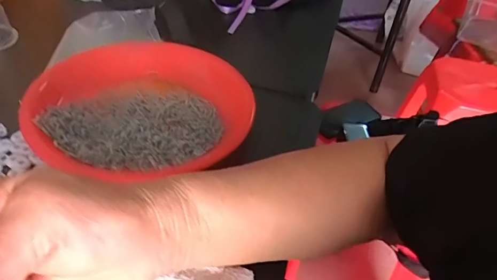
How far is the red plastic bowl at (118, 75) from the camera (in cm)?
43.3
